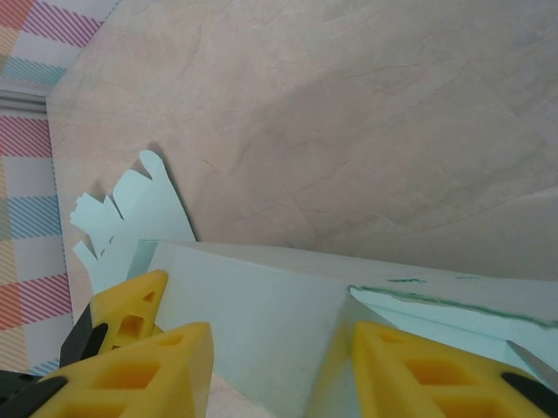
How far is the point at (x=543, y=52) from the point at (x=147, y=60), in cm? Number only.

40.3

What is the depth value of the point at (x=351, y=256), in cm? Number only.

25.2

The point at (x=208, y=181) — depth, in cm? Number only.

35.9

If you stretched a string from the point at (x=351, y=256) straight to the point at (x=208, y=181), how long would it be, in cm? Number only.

17.7

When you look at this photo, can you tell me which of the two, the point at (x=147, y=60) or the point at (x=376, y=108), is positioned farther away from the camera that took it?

point at (x=147, y=60)

